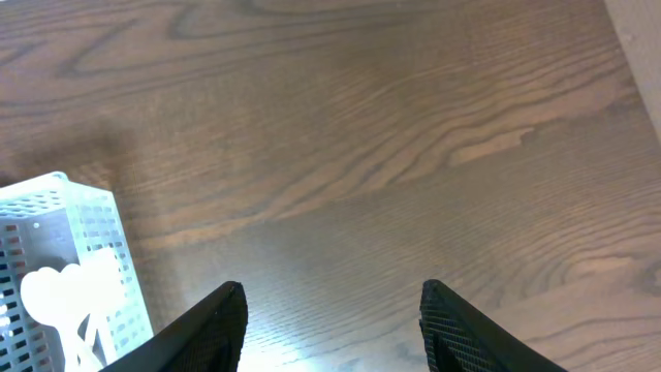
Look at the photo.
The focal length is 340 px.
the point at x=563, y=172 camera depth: 0.419 meters.
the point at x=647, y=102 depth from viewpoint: 0.433 meters.
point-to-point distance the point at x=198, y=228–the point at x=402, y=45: 0.336 meters.
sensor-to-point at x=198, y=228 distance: 0.392 meters.
